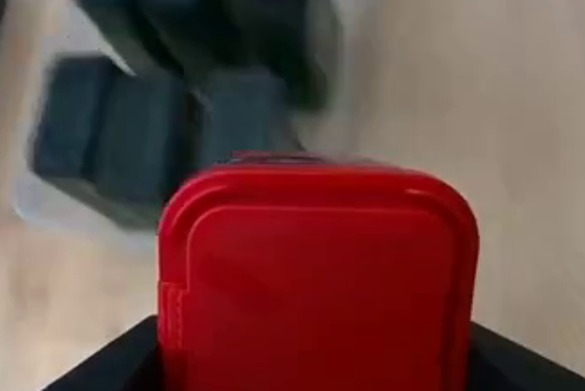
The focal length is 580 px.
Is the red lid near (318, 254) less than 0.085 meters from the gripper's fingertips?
yes
